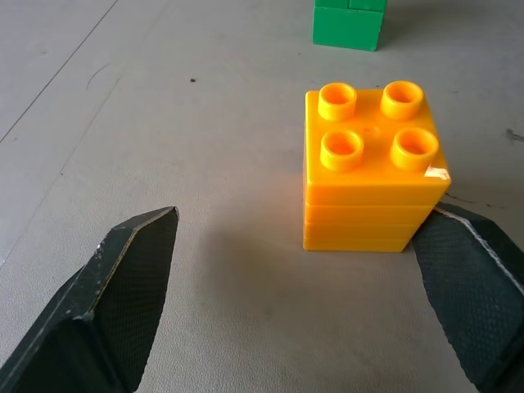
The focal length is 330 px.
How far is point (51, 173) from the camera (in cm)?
12.3
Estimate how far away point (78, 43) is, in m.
0.172
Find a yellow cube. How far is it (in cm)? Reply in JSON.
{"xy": [373, 172], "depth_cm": 7.3}
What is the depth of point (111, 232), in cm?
7.4
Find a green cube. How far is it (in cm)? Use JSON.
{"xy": [348, 20], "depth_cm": 14.2}
